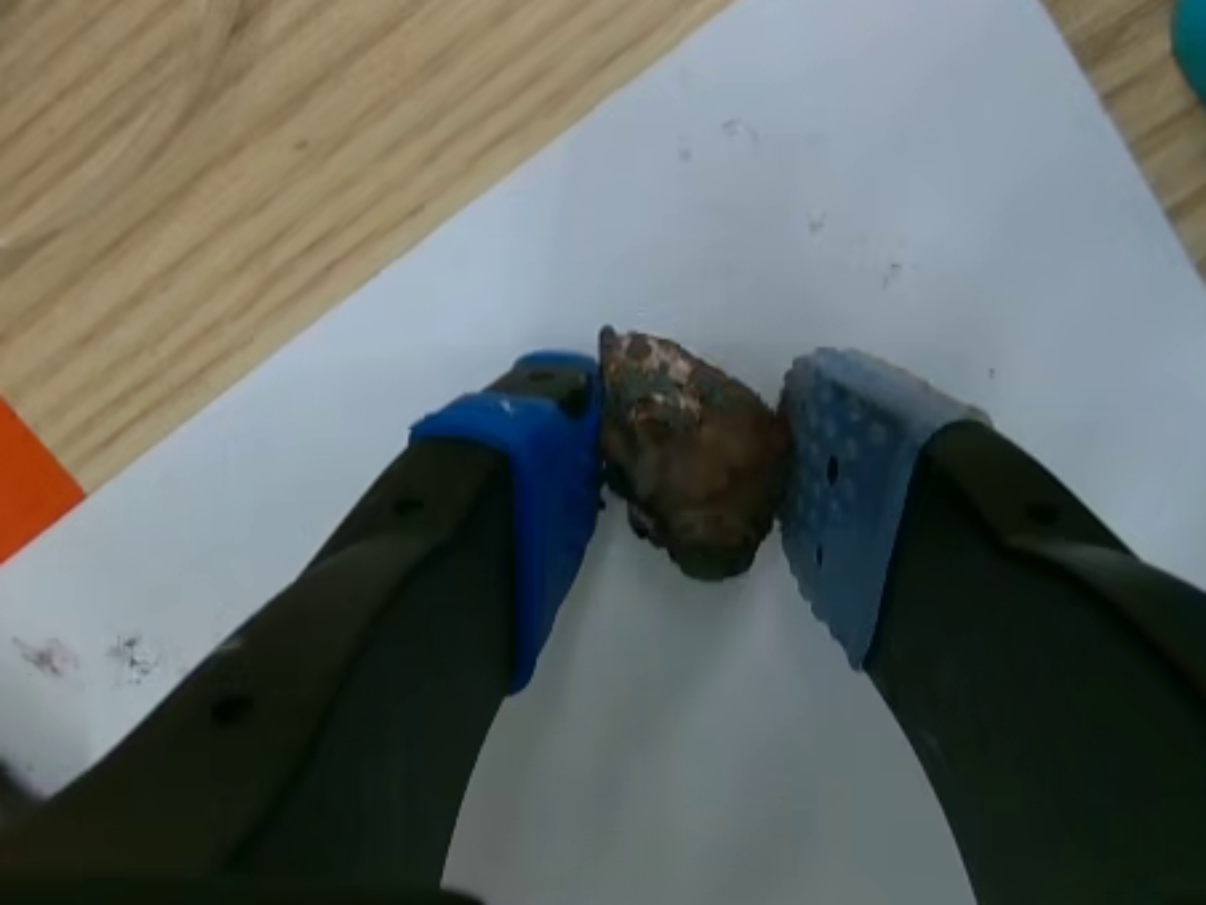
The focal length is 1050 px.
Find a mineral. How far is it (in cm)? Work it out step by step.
Position in the image: (689, 455)
Endpoints: (601, 453), (791, 453)
Span in pixels = 791 - 601 = 190 px
Actual span ≈ 2.3 cm
Distance from the camera = focal length · actual span / span in pixels = 1050 · 2.3 / 190 = 12.7 cm
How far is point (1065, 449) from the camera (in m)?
0.119
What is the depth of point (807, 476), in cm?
12.6
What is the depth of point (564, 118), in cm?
11.1
